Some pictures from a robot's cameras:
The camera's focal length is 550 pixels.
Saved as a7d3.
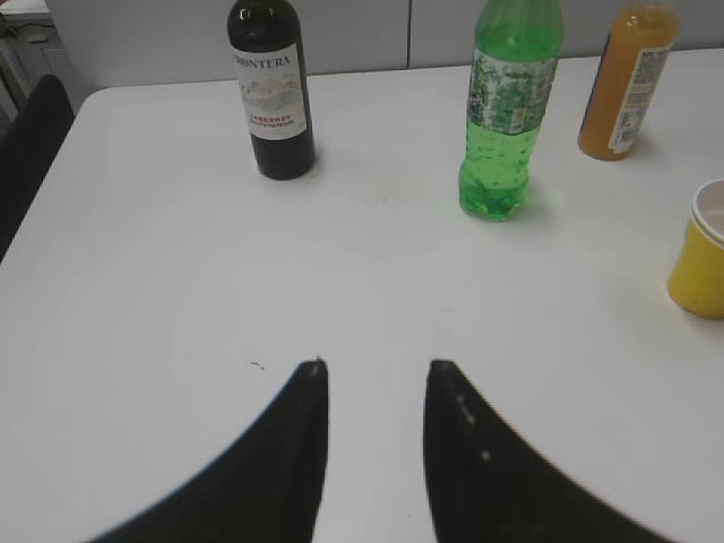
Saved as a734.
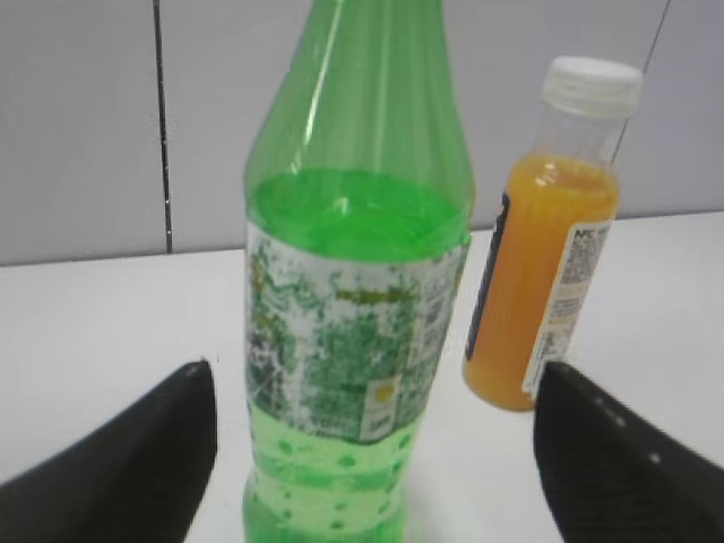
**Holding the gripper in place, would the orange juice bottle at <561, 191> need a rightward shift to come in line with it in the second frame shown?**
no

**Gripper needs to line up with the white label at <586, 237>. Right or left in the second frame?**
right

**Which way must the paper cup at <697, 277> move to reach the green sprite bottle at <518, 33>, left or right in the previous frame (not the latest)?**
left

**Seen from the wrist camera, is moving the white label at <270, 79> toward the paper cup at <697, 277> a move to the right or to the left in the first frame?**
right

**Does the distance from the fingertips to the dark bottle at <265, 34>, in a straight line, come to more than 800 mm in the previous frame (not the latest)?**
no

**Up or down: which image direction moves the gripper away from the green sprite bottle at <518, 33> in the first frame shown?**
down

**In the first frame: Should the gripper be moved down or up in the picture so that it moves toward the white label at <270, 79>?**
up

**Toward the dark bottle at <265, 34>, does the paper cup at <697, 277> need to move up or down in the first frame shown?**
up

